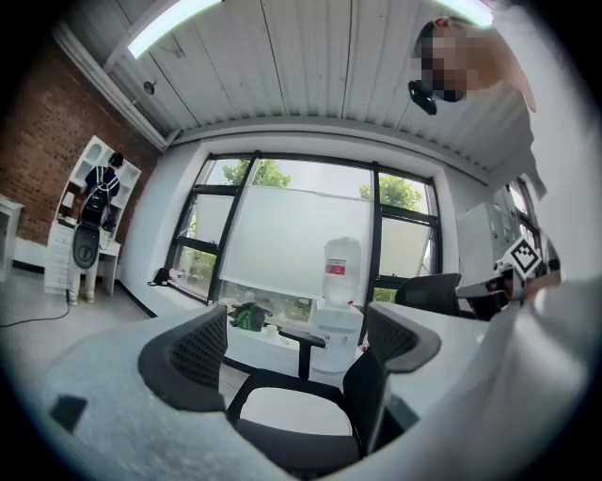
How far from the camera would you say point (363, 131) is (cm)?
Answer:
approximately 143.7 cm
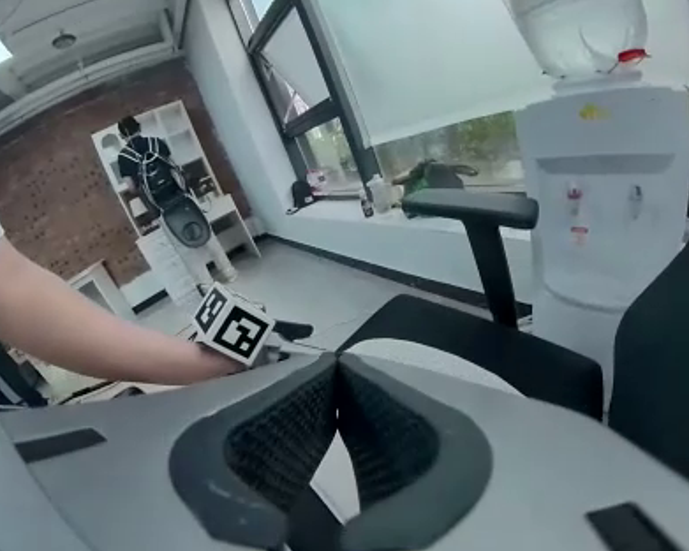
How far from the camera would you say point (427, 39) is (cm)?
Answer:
approximately 87.6 cm
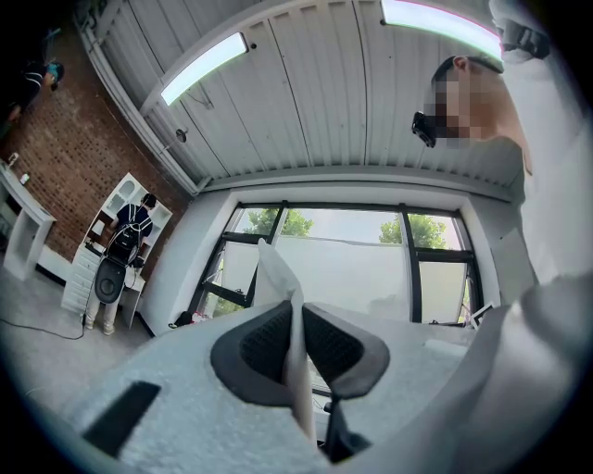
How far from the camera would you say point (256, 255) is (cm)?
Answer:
approximately 192.1 cm
